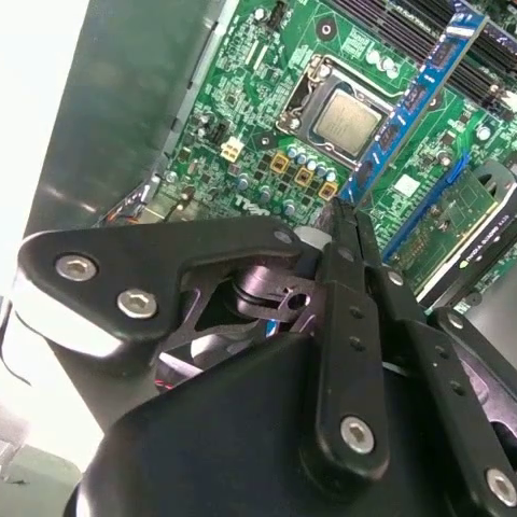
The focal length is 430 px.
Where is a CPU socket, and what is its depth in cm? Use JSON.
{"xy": [334, 112], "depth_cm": 25.9}
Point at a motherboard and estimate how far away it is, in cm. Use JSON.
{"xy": [308, 80], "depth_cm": 25.4}
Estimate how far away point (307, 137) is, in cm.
26.8
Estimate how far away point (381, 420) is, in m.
0.070
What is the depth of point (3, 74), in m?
0.128
